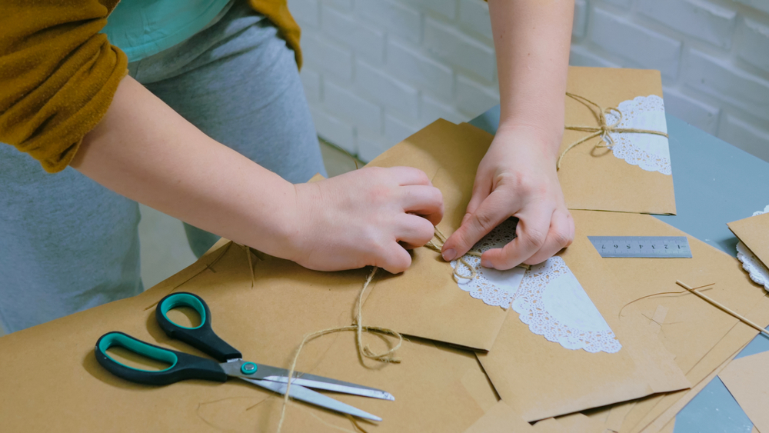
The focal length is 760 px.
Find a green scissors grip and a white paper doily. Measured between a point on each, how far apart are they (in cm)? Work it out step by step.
Green scissors grip: pixel (156, 353), depth ≈ 52.6 cm
White paper doily: pixel (562, 309), depth ≈ 56.1 cm
Gap across the image ≈ 28.9 cm
Depth gap = 56.1 - 52.6 = 3.5 cm
Total distance = √(gap across the image² + depth gap²) = √(28.9² + 3.5²) = 29.1 cm
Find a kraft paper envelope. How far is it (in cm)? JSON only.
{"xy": [427, 269], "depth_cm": 59.1}
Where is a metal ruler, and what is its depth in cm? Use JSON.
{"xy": [642, 246], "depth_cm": 61.3}
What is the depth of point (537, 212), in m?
0.585
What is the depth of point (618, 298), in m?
0.570
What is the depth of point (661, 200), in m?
0.655
